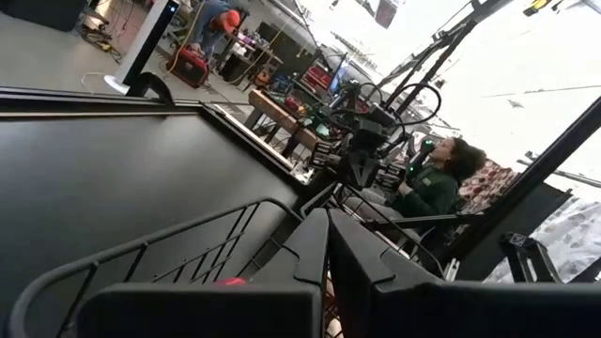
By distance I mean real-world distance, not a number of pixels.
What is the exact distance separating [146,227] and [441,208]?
169.4cm

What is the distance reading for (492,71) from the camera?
3772 mm

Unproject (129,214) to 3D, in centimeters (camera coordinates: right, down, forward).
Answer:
(-18.9, 4.7, 33.0)

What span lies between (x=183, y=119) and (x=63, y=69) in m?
2.436

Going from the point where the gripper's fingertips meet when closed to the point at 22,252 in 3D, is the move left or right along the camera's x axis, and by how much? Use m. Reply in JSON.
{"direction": "left", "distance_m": 0.223}

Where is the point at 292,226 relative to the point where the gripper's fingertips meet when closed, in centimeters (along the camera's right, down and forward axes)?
(-2.8, 8.3, 45.4)

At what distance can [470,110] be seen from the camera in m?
4.055

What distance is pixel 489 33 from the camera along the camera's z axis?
3.539m

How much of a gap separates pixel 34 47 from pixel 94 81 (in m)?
0.439

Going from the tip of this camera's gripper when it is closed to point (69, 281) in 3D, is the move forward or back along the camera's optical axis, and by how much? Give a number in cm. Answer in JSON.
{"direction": "forward", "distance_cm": 12.4}

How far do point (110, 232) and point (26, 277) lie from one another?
0.262 feet

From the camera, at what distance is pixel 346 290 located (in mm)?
80

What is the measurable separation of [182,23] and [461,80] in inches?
139.09

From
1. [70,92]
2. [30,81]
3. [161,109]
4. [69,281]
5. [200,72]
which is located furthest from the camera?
[200,72]

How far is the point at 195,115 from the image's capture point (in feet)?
2.424

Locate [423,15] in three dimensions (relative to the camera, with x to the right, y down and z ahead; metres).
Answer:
(1.556, -2.016, 3.893)

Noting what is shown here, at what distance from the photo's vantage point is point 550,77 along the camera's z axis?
3508mm

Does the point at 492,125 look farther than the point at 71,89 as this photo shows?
Yes

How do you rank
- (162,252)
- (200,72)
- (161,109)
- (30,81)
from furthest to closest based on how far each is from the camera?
(200,72)
(30,81)
(161,109)
(162,252)

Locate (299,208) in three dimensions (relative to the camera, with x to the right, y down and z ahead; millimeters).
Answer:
(-7, 81, 665)

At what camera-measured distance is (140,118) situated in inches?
20.95

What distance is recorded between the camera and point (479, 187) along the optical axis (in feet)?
11.890

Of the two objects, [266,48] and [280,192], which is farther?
[266,48]

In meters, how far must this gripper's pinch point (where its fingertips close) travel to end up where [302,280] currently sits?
0.051

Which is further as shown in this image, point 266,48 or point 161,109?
point 266,48

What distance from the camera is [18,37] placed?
90.80 inches

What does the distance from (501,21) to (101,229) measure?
14.224ft
